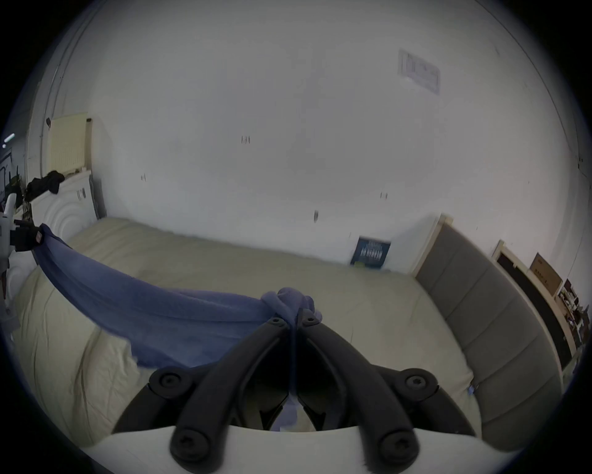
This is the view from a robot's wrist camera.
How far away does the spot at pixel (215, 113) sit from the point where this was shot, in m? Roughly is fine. about 0.57 meters
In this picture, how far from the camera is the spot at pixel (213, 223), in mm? about 812 millimeters
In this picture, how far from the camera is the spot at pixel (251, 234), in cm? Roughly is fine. about 82 centimeters
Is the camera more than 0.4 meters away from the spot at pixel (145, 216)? yep
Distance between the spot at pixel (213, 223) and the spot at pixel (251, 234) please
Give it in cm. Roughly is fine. about 21 centimeters
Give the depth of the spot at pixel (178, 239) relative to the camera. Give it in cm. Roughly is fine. about 72 centimeters
